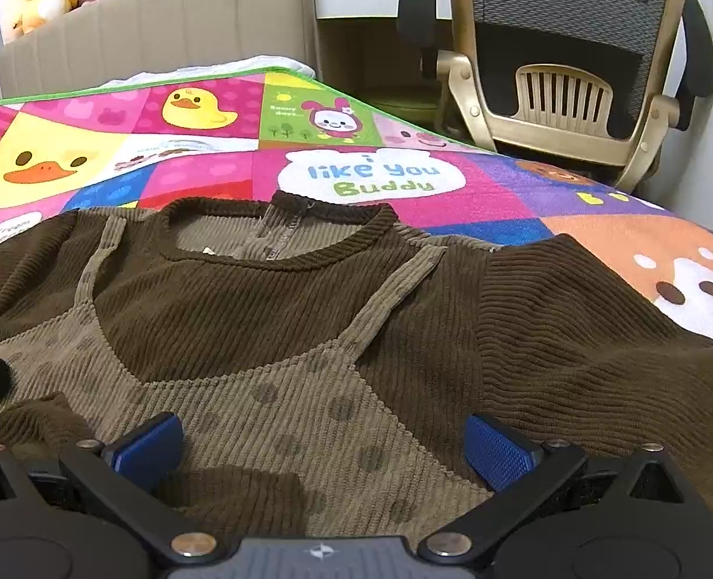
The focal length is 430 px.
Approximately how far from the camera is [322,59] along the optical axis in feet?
3.615

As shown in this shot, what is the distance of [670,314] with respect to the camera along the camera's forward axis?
20.1 centimetres

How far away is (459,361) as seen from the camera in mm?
167

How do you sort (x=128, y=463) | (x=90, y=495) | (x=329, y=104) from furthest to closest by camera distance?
(x=329, y=104) → (x=128, y=463) → (x=90, y=495)

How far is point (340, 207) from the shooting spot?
0.260m

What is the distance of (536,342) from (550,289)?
3.0cm

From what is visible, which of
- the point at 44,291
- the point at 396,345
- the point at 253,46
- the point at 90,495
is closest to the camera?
the point at 90,495

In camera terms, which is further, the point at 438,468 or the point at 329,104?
the point at 329,104

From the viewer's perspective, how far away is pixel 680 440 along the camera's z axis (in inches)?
4.75

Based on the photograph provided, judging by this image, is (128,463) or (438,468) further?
(438,468)

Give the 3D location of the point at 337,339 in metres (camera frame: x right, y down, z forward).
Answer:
(-0.008, 0.020, 0.177)

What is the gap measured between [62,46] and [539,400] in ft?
5.747

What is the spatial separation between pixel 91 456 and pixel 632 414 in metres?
0.167

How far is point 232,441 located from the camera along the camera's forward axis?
5.56 inches

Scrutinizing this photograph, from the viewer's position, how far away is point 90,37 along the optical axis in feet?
3.590

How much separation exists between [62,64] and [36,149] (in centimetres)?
114.7

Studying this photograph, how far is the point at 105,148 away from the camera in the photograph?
0.494 metres

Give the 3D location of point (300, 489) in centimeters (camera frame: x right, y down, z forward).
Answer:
(-1.7, 6.4, 12.7)

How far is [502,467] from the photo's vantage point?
0.101 meters

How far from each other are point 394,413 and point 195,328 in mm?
91

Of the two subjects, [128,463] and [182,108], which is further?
[182,108]

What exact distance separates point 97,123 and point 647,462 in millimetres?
691

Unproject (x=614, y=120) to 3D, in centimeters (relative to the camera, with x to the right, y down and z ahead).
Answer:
(49.2, -32.5, 67.7)
